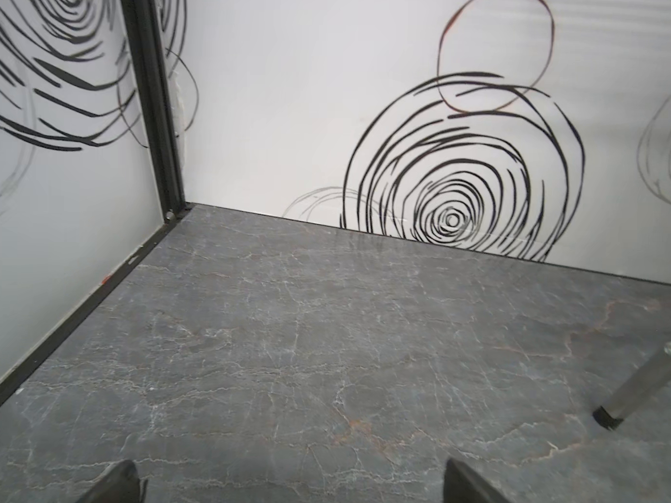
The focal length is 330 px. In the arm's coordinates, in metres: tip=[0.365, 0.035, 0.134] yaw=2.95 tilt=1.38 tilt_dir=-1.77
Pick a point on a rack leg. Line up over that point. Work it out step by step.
Rack leg: at (636, 396)
Spot straight below the gripper: below the image
Gap right in the image ~ 0.264 m
Gap up in the image ~ 0.100 m
Image right, in the arm's axes = (cos(yaw), sin(yaw)) = (cos(2.95), sin(2.95)) = (-0.982, 0.190)
Image up, in the arm's axes = (-sin(yaw), cos(yaw)) = (-0.190, -0.982)
Move = gap right * image right + gap up * image up = 0.264 * (-0.982, 0.190) + 0.100 * (-0.190, -0.982) = (-0.278, -0.048) m
Goal = tip + move = (0.365, 0.035) + (-0.278, -0.048) = (0.087, -0.013) m
Length of the move = sqrt((-0.278)**2 + (-0.048)**2) = 0.282 m
Already lined up (within 0.02 m)? 0.282 >= 0.02, so no
